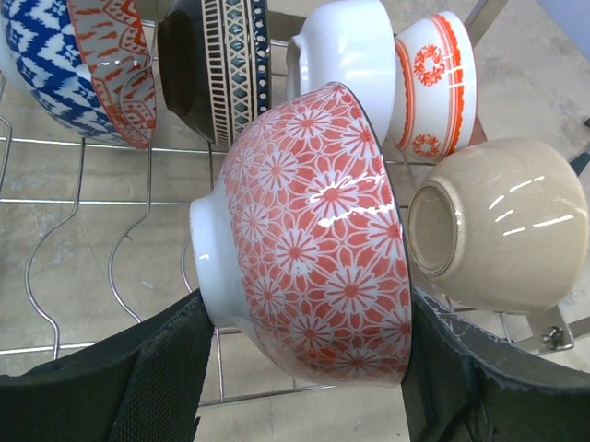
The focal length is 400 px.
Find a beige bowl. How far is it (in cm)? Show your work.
Pixel: (497, 237)
Endpoints: (408, 215), (588, 233)
Span in the image = √((588 − 408)² + (233 − 215)²) = 181 px
True span ≈ 10.0 cm
Distance from the camera = focal length × true span / span in the image = 400 × 10.0 / 181 = 22.1 cm
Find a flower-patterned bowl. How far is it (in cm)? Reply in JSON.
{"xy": [299, 248], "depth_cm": 10.1}
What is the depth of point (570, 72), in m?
0.574
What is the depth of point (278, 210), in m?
0.104
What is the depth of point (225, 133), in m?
0.233
